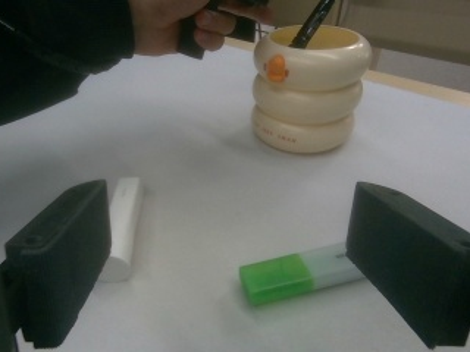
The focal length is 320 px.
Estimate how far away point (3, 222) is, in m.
0.265
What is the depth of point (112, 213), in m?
0.236
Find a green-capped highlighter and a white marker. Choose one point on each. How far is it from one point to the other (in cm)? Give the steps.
Green-capped highlighter: at (295, 273), depth: about 19.3 cm
White marker: at (121, 223), depth: about 22.7 cm
Gap in the image plane: about 11.7 cm
Depth gap = 22.7 - 19.3 = 3.4 cm
Straight-line distance = sqrt(gap in the image plane^2 + depth gap^2) = sqrt(11.7^2 + 3.4^2) = 12.2 cm
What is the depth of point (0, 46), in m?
0.217
